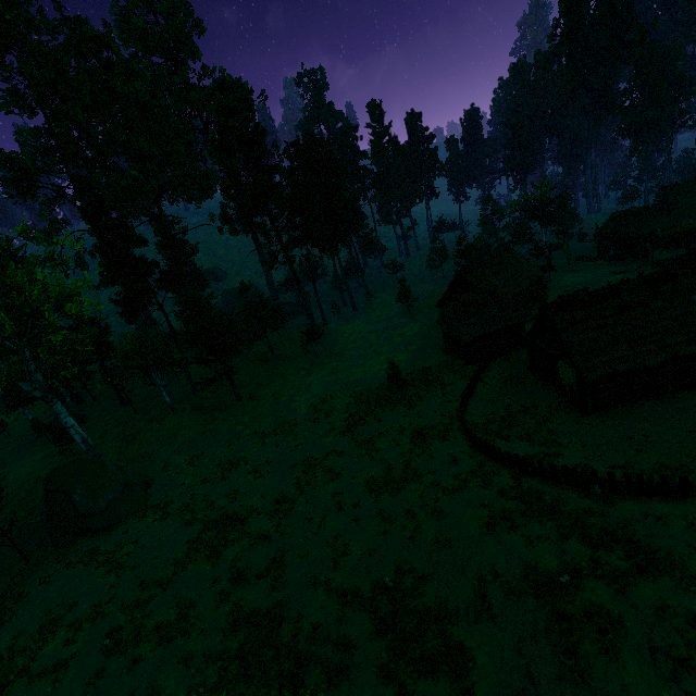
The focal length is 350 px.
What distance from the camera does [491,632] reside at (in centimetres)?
1362

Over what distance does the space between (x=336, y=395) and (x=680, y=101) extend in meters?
96.6

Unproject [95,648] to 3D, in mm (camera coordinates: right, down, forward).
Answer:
(-13146, 15634, 18094)

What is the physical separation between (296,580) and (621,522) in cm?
1589

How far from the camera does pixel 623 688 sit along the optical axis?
35.2 ft

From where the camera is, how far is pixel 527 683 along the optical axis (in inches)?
470

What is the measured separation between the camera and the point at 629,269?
4800 cm

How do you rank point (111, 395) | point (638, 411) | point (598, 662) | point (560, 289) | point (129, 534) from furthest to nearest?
point (111, 395), point (560, 289), point (129, 534), point (638, 411), point (598, 662)

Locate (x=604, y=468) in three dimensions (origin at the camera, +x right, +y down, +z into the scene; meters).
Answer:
(14.82, 6.95, 20.14)

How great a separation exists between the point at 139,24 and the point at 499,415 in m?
69.1

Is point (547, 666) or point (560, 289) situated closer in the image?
point (547, 666)

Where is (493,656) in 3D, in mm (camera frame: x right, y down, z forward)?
(5433, 11538, 13023)

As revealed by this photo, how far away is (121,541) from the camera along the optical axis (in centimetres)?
2572

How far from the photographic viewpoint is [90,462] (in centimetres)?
3100

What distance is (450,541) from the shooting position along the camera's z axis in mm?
17469

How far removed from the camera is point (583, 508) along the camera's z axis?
16.5m

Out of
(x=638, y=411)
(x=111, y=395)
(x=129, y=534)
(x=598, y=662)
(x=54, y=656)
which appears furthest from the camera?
(x=111, y=395)

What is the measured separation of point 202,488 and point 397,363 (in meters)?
23.8

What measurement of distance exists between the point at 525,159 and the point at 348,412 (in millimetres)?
77771

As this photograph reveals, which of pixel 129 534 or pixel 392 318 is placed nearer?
pixel 129 534

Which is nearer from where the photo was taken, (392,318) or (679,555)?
(679,555)

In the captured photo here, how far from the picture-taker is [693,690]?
33.4 ft

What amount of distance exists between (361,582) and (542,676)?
27.0 ft
